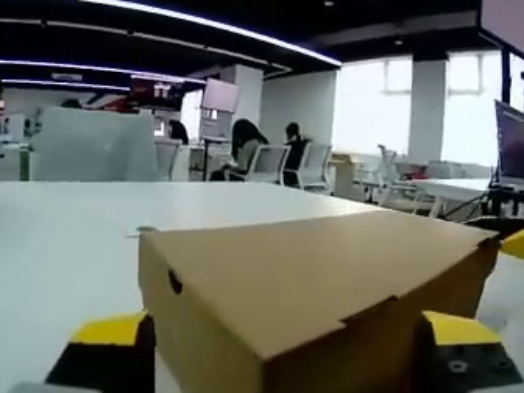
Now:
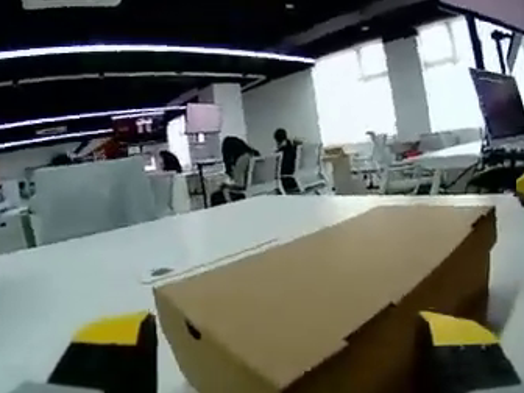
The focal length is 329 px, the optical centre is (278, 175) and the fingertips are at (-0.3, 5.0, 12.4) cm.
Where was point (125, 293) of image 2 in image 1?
[109, 249]
